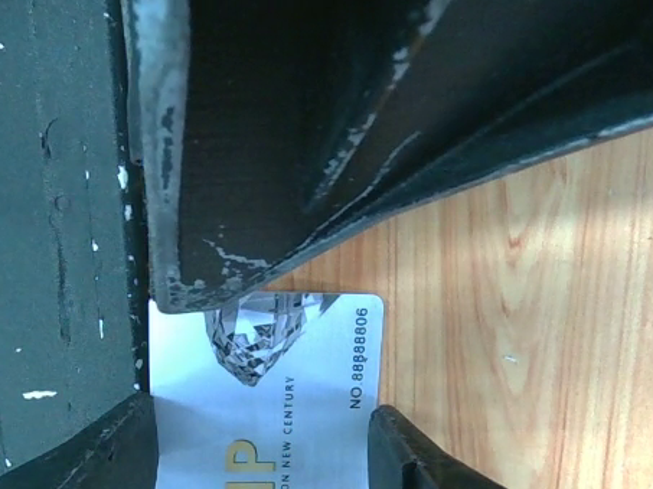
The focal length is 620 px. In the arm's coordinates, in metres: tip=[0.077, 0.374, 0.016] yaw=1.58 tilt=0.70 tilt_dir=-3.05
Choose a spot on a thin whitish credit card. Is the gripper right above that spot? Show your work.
Thin whitish credit card: pixel (261, 364)
Where the gripper would land: (263, 413)
Gap right in the picture ≈ 0.000 m
Gap up in the picture ≈ 0.012 m
Picture right, in the arm's axes = (cos(yaw), sin(yaw)) = (cos(1.58), sin(1.58)) = (-0.009, 1.000)
Picture up, in the arm's axes = (-sin(yaw), cos(yaw)) = (-1.000, -0.009)
Move = gap right × picture right + gap up × picture up = 0.000 × (-0.009, 1.000) + 0.012 × (-1.000, -0.009) = (-0.012, 0.000) m
Target = tip + move = (0.077, 0.374) + (-0.012, 0.000) = (0.065, 0.374) m
Length of the move = √((-0.012)² + 0.000²) = 0.012 m
Lined up (within 0.02 m)? 0.012 < 0.02, so yes
